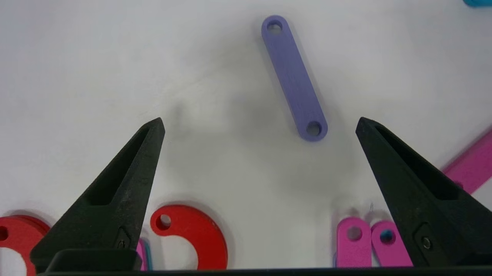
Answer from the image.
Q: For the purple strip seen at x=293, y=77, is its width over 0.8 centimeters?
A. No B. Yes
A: B.
